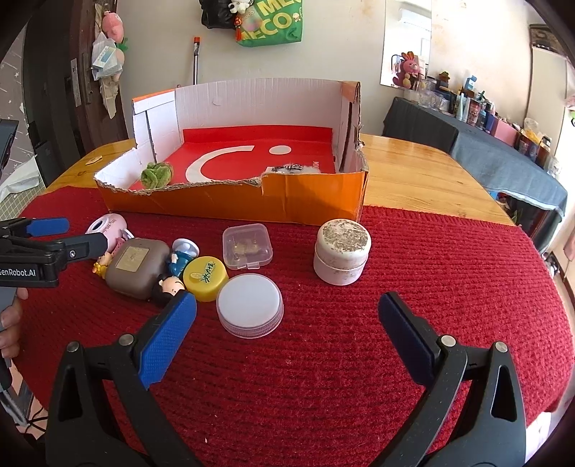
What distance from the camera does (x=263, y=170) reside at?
263 mm

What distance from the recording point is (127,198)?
0.176m

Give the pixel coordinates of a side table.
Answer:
(478, 143)

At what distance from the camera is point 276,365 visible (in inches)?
3.97

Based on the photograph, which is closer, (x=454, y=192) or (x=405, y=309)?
(x=405, y=309)

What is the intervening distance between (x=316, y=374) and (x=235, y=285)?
0.069m

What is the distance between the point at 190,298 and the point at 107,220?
134 mm

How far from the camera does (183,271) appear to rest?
0.135 meters

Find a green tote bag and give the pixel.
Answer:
[271,25]

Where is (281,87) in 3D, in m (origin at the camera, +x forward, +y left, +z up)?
(0.286, 0.007, 0.213)

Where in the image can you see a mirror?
[406, 43]

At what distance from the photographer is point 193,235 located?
0.176 meters

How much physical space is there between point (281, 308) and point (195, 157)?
27.2cm

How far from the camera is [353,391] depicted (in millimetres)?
88

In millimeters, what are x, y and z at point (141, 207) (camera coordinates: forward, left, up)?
(188, 145, 21)

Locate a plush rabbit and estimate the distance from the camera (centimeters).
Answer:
[406, 70], 85.4 centimeters

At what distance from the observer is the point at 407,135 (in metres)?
0.877

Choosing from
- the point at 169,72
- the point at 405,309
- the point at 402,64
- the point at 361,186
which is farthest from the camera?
the point at 169,72

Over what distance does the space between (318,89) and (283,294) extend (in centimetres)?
28.8

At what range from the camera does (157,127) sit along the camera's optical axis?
0.893 feet
